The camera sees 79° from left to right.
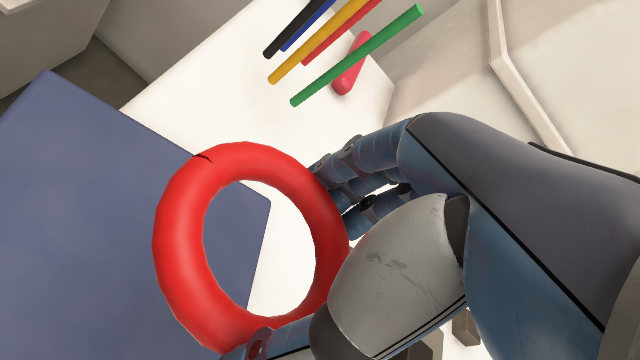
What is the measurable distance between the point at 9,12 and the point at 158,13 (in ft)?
1.610

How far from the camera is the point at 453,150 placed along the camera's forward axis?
0.302 ft

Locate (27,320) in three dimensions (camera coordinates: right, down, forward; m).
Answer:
(-0.155, 0.074, 0.206)

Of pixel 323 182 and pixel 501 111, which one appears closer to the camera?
pixel 323 182

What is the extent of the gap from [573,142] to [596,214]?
559 millimetres

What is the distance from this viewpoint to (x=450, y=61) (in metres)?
0.598

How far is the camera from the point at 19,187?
22.6 cm

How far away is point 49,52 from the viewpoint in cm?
96.4

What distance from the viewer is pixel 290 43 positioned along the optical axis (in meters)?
0.404

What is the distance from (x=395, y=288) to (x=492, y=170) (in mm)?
31

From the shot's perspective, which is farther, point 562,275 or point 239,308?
point 239,308

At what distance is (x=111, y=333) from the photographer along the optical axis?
230 millimetres

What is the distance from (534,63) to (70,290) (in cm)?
51.8

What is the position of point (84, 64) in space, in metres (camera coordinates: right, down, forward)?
(-0.695, -0.341, 1.150)

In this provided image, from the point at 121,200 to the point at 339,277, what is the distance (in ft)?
0.732

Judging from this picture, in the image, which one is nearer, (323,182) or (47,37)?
(323,182)

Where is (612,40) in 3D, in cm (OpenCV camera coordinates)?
(32.7, -15.6, 43.5)

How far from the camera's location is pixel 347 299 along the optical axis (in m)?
0.085

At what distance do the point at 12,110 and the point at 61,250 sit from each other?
0.305 ft

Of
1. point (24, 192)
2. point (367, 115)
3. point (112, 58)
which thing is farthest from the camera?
point (112, 58)

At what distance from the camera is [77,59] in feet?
3.742

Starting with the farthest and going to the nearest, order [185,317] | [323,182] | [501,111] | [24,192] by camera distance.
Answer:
[501,111] → [24,192] → [323,182] → [185,317]

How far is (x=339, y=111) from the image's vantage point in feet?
1.777
